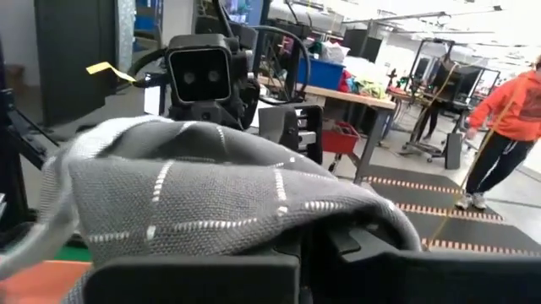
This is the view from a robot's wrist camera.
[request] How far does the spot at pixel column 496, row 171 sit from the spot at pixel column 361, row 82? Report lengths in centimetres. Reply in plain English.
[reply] 204 cm or so.
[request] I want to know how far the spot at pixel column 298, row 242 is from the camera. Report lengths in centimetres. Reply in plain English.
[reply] It's roughly 6 cm from the lens.
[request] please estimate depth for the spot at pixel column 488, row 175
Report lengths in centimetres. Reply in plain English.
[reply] Looks like 315 cm.
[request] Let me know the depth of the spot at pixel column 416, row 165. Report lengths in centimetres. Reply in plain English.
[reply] The camera is 427 cm from the spot at pixel column 416, row 165.
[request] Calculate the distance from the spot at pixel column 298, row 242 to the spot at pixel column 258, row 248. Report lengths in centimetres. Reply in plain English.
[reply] I'd say 1 cm.
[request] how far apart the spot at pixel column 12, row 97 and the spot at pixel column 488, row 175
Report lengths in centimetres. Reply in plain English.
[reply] Approximately 399 cm.
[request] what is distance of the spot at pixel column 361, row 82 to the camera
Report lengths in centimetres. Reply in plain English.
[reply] Approximately 244 cm.
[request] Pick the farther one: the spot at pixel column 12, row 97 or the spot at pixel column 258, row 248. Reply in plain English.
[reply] the spot at pixel column 12, row 97
